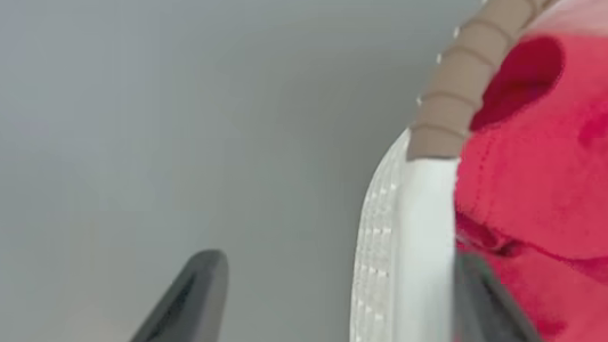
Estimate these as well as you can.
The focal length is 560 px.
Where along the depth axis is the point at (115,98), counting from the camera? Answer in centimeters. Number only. 23.8
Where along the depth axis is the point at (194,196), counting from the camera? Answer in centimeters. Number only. 23.6
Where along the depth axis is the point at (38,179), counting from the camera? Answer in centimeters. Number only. 22.8
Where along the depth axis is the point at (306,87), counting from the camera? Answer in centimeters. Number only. 24.5
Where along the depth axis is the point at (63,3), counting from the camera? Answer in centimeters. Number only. 23.8
